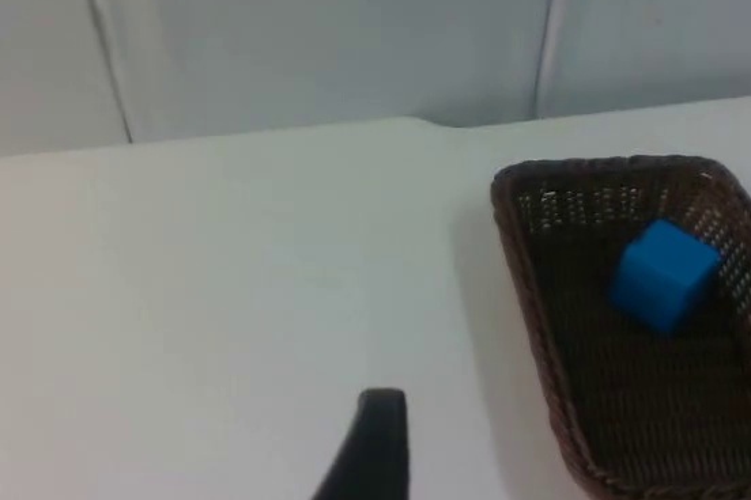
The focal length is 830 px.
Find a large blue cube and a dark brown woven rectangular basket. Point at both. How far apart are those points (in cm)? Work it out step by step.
Large blue cube: pixel (663, 273), depth ≈ 57.1 cm
Dark brown woven rectangular basket: pixel (543, 322), depth ≈ 53.7 cm
Offset across the image ≈ 9.3 cm
Depth offset = 57.1 - 53.7 = 3.4 cm
Straight-line distance = sqrt(offset across the image^2 + depth offset^2) = sqrt(9.3^2 + 3.4^2) = 9.9 cm
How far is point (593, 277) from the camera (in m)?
0.643
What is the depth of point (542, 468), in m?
0.536
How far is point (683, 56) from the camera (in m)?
0.835
